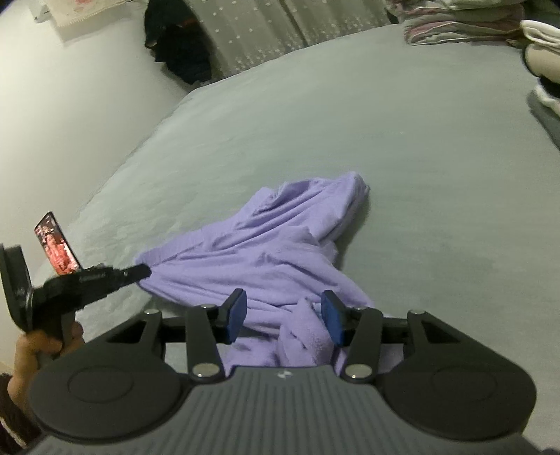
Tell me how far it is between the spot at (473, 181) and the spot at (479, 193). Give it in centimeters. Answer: about 1.7 cm
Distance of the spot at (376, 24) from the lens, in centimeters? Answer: about 147.4 cm
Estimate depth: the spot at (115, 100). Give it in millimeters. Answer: about 1580 mm
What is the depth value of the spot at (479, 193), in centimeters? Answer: about 19.2 cm
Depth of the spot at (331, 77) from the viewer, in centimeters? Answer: about 56.3 cm
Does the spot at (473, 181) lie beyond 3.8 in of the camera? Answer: yes
